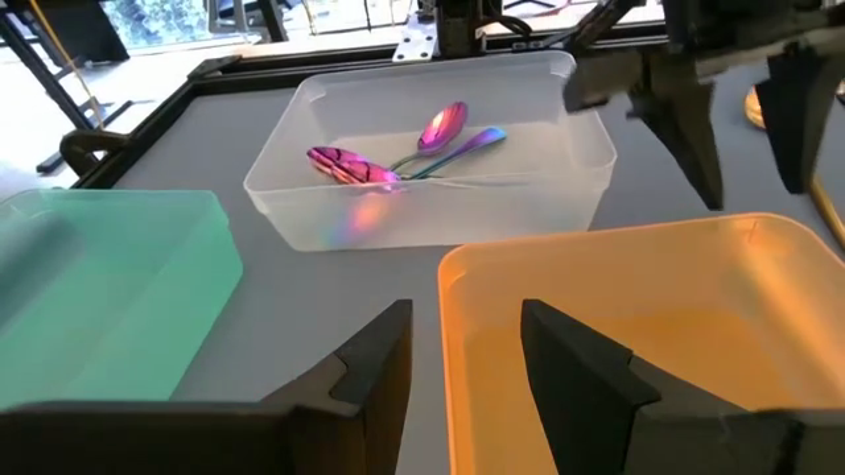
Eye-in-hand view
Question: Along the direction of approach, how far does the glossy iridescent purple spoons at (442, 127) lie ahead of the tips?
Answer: 318 mm

